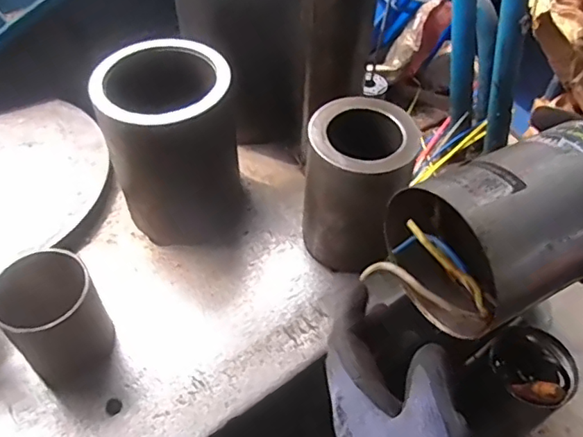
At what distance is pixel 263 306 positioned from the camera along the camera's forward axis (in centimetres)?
47.8

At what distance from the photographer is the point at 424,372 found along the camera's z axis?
1.021ft

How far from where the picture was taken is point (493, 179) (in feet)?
0.944

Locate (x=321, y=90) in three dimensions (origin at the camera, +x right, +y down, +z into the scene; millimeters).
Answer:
(29, -123, 518)

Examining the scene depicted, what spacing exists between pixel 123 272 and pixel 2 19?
12.11 inches

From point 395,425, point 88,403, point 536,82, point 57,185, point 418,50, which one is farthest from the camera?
point 536,82

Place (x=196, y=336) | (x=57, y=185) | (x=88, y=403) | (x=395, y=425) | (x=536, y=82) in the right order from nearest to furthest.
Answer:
(x=395, y=425)
(x=88, y=403)
(x=196, y=336)
(x=57, y=185)
(x=536, y=82)

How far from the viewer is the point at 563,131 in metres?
0.324

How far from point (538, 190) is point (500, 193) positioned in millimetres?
23

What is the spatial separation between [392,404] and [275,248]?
23.5 cm

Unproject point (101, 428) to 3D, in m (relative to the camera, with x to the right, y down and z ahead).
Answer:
(-0.144, 0.159, 0.407)

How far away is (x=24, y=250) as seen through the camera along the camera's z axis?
18.93 inches

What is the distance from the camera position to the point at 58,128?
0.585 metres

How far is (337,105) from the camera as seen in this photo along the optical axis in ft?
1.459

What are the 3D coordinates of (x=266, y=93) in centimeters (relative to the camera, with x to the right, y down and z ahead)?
(-2.7, -13.7, 58.6)

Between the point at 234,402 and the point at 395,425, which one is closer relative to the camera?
the point at 395,425

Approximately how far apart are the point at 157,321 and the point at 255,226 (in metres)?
0.131

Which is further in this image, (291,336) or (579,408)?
(579,408)

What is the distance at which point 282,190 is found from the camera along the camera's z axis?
562 mm

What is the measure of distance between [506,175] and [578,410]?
75.3 centimetres

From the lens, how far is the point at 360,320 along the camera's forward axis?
353mm

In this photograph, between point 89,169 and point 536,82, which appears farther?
point 536,82

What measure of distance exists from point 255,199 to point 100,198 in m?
0.157
